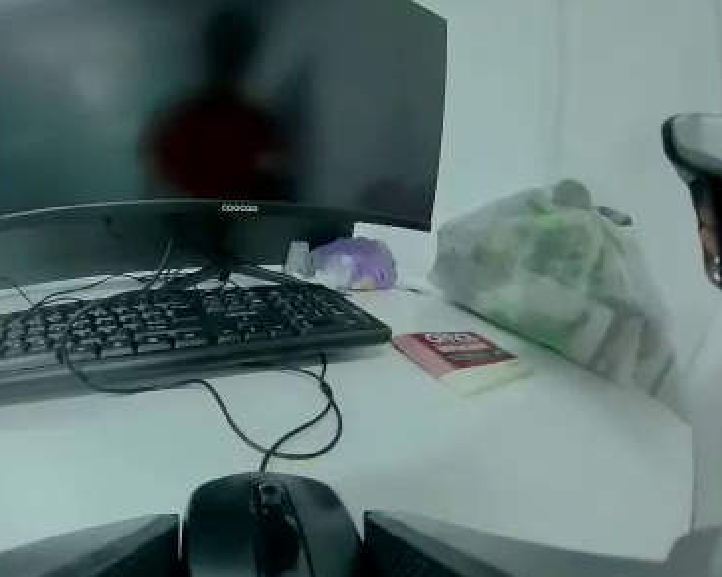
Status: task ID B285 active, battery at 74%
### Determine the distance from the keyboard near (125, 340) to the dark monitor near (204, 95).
11.3 inches

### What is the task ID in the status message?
B285

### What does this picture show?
It shows a white desk with a computer monitor, a black keyboard, a black mouse, a small red and cream item, and some plastic bags.

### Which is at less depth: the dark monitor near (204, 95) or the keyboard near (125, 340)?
the keyboard

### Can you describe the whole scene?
A dark curved monitor stands on a white desk behind a black keyboard, and a black mouse with a looping cable is at the front. To the right of the keyboard lies a small red and cream book or pad, with a pale translucent bag holding something green beyond it. A smaller purple bag sits near the monitor, and a blurry reflection of a figure in red shows on the screen.

